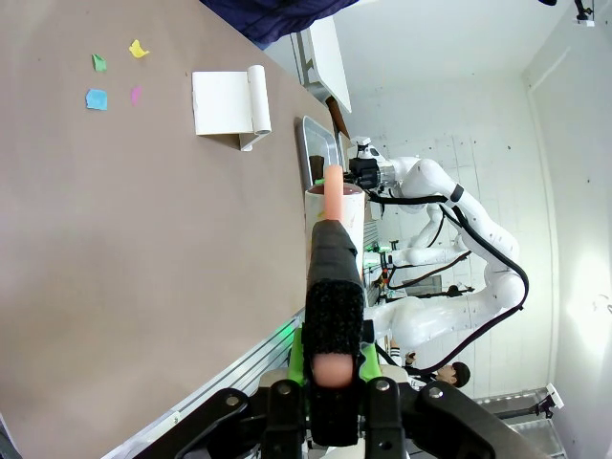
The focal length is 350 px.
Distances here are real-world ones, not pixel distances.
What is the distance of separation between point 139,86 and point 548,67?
11.534ft

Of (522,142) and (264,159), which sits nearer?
(264,159)

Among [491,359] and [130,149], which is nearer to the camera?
[130,149]

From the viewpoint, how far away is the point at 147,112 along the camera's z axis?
1.290 feet

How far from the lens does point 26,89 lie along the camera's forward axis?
0.24 m

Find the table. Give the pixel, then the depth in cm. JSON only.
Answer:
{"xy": [116, 249], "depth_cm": 34.0}

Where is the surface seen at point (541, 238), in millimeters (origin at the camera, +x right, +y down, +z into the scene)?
(2613, 17, 3109)

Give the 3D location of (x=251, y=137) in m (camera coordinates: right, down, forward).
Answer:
(-0.078, -0.166, 0.559)

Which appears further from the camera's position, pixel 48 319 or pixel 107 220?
pixel 107 220

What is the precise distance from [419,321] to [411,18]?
2433mm

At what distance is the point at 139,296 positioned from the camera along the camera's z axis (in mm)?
364

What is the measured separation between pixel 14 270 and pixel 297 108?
80.6 cm

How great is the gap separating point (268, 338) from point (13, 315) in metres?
0.47

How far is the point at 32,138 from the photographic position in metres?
0.25

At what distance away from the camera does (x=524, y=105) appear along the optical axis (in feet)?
9.94

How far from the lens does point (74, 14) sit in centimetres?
27.3

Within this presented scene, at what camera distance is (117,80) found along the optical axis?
0.34m

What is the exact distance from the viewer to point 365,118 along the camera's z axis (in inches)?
145.84
